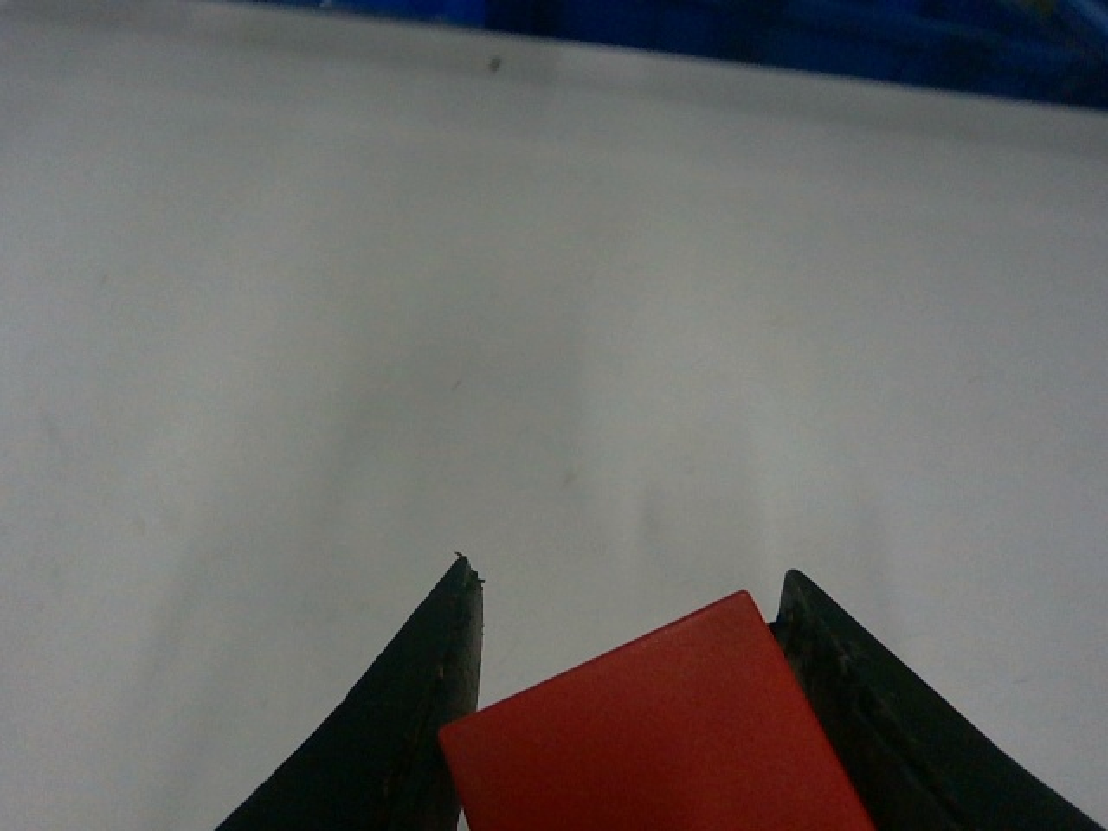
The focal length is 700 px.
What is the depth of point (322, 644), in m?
0.157
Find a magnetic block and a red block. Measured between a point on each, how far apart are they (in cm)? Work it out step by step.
Magnetic block: at (925, 771), depth ≈ 6.4 cm
Red block: at (682, 731), depth ≈ 6.9 cm
Gap in the image plane ≈ 2.2 cm
Depth gap = 6.9 - 6.4 = 0.5 cm
Total distance = √(gap in the image plane² + depth gap²) = √(2.2² + 0.5²) = 2.3 cm
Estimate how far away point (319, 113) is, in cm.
26.2
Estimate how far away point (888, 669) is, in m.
0.076
